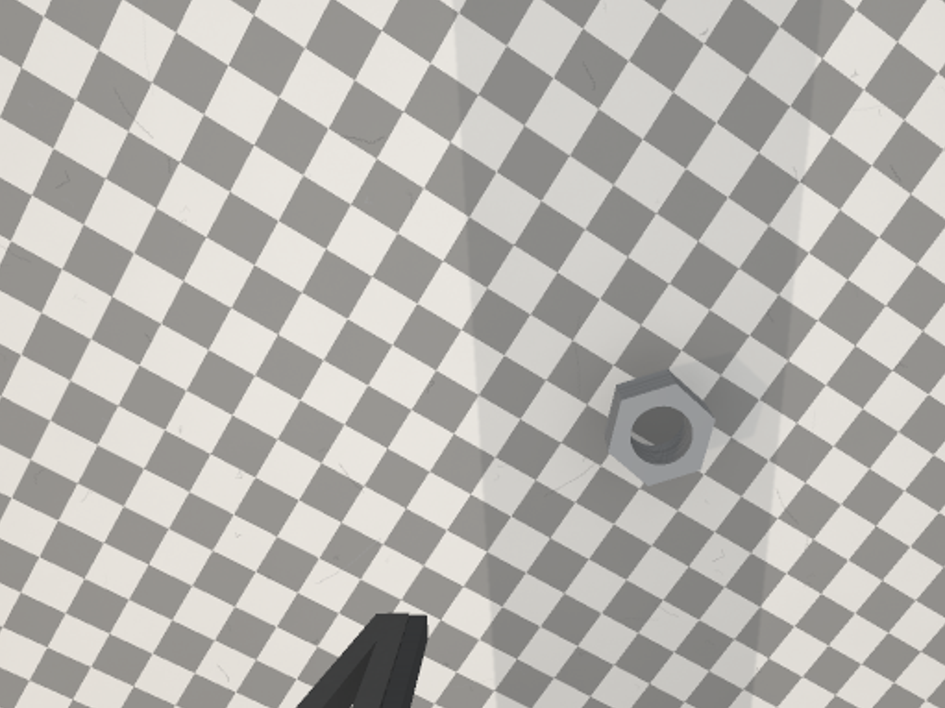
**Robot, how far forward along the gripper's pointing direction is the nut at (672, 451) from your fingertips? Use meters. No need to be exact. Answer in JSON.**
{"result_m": 0.10}

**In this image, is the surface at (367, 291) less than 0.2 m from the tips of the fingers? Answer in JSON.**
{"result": true}

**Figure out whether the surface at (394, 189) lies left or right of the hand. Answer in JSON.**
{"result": "left"}

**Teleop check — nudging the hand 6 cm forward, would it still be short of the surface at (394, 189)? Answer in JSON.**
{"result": true}

